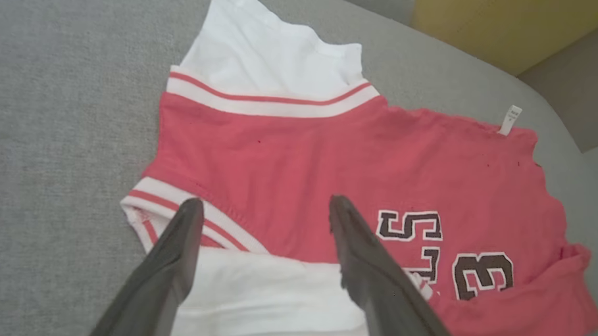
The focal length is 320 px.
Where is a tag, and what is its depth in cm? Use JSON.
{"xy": [514, 112], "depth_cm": 34.3}
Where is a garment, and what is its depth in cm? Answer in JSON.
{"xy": [283, 133], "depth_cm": 21.1}
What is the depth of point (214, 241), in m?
0.163
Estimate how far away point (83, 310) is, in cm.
13.5
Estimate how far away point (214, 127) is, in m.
0.191
